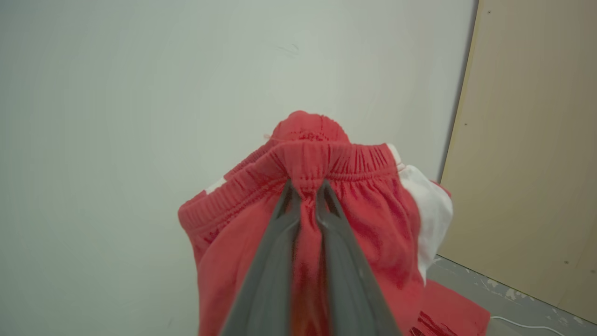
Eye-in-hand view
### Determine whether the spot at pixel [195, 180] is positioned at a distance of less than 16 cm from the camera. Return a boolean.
false

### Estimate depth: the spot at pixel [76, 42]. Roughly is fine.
26 cm

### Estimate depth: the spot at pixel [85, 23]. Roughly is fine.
26 cm

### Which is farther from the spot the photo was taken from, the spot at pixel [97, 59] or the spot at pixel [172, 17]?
the spot at pixel [172, 17]

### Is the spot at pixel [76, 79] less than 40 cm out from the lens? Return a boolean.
true

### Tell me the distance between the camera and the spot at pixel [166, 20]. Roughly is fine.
31 cm

